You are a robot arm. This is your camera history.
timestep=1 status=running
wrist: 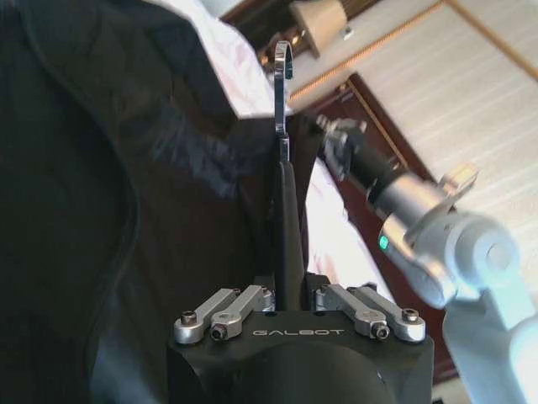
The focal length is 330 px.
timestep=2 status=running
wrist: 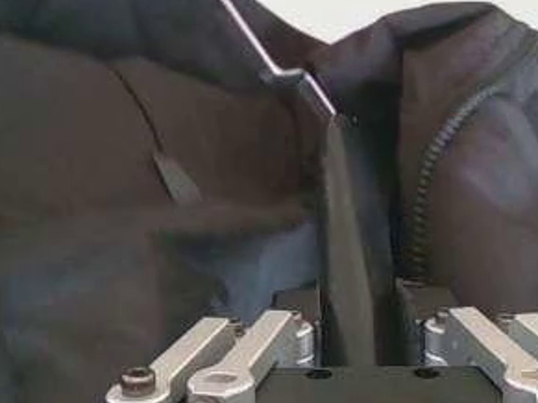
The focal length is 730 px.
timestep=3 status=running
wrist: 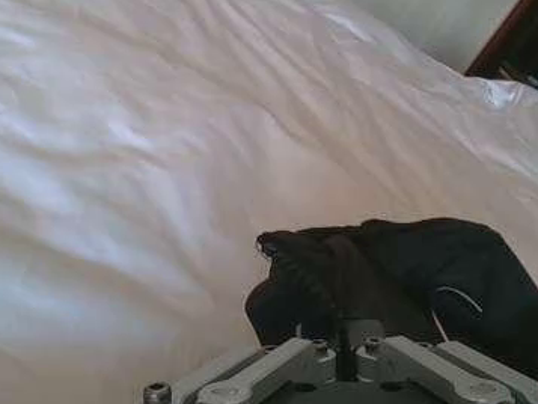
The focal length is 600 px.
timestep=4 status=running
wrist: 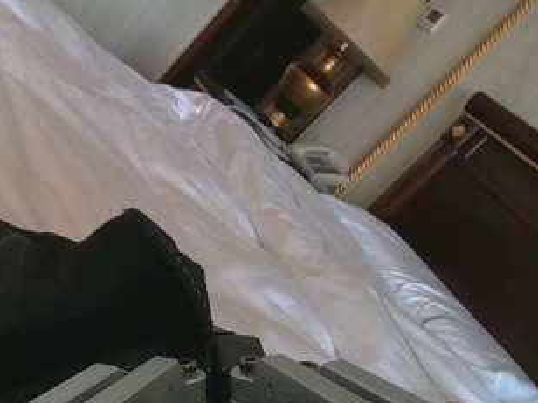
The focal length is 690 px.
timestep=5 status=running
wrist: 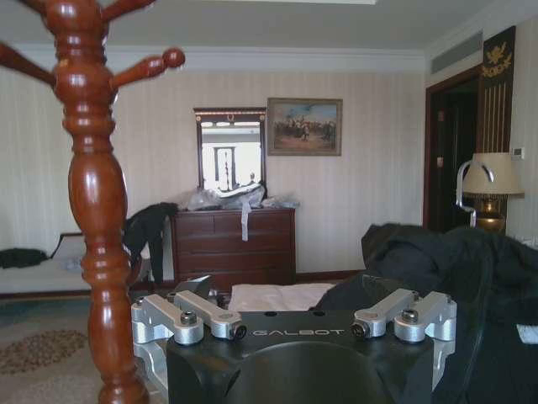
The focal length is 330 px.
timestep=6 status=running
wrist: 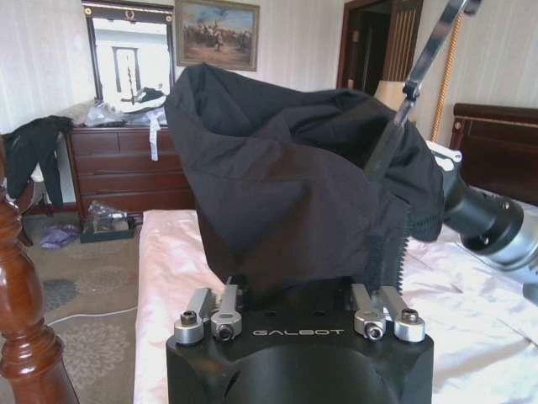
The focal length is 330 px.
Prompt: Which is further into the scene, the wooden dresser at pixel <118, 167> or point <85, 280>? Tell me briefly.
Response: That would be the wooden dresser at pixel <118, 167>.

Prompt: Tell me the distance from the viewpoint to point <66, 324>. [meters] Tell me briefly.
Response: Its depth is about 1.80 metres.

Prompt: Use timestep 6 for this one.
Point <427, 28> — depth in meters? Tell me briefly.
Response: Estimated at 2.58 metres.

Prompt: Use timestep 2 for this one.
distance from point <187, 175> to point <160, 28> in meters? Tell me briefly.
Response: It's about 0.09 metres.

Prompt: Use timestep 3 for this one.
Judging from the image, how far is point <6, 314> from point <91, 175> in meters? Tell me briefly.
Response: Looks like 0.14 metres.

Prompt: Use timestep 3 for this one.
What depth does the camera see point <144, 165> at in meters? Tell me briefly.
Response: Point <144, 165> sits about 0.44 metres away.

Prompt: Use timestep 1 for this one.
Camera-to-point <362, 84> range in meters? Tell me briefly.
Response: Somewhere near 2.34 metres.

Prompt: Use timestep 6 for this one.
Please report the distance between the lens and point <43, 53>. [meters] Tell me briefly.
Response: It's about 2.83 metres away.

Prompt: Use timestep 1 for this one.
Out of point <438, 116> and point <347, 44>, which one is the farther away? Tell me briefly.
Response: Point <347, 44> sits farther back.

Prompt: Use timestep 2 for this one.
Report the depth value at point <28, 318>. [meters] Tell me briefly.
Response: Somewhere near 0.21 metres.

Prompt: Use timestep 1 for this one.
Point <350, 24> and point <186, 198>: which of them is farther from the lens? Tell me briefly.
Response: Point <350, 24> is more distant.

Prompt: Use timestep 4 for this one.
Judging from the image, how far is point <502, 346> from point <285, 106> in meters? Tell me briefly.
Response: They're about 1.18 metres apart.

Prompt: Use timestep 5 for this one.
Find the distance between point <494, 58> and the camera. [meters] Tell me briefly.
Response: The depth is 2.66 metres.

